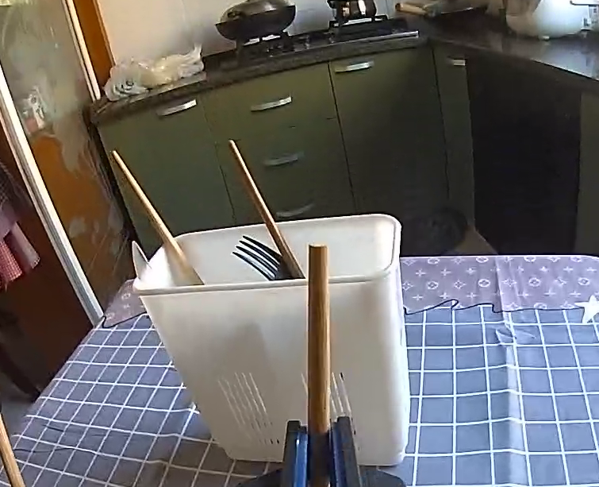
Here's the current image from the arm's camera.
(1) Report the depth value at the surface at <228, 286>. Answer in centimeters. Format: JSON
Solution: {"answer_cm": 23.6}
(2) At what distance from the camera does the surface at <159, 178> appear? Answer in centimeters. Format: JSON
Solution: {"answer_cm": 179.7}
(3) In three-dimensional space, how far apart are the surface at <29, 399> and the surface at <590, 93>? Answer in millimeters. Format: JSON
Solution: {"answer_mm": 1917}
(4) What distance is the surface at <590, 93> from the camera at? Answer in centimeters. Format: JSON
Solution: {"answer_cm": 85.6}
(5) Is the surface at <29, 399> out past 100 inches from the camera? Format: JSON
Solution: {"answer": false}
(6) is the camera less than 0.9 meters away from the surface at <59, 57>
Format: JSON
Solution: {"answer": false}
